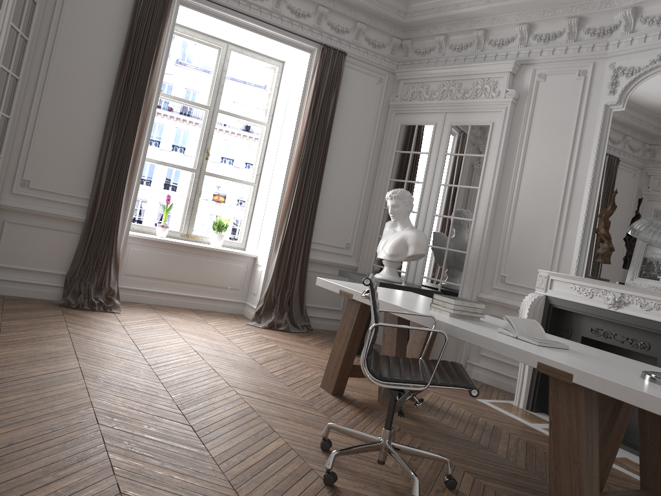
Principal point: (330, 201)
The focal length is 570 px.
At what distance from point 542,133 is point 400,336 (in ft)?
8.75

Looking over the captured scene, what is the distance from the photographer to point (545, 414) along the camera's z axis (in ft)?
15.1

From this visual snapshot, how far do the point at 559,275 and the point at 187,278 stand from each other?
373 cm

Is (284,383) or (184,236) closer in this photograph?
(284,383)

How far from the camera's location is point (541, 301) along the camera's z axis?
15.4 feet

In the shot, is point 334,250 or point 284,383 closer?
point 284,383

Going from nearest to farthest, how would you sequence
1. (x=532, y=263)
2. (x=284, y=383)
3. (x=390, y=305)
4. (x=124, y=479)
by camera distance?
(x=124, y=479), (x=390, y=305), (x=284, y=383), (x=532, y=263)

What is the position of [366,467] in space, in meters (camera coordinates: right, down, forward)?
(0.18, 1.30, 2.79)

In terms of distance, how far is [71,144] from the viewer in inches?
206

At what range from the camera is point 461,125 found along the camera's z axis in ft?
19.8

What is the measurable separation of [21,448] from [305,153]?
14.3 ft

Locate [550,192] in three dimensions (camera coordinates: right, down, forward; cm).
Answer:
(204, -9, 529)

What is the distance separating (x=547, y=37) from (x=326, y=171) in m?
2.67

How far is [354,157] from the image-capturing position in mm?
6674

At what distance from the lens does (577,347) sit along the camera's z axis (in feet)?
10.1

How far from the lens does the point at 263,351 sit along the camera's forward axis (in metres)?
4.82

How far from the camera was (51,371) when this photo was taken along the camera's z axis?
10.7 ft

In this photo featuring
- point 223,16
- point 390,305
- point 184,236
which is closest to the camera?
point 390,305

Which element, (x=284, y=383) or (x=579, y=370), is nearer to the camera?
(x=579, y=370)

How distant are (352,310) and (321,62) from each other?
3293 mm

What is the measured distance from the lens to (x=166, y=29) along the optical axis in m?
5.48

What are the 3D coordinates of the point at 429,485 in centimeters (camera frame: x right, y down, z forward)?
(47, 136, 273)

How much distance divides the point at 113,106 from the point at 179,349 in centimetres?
238
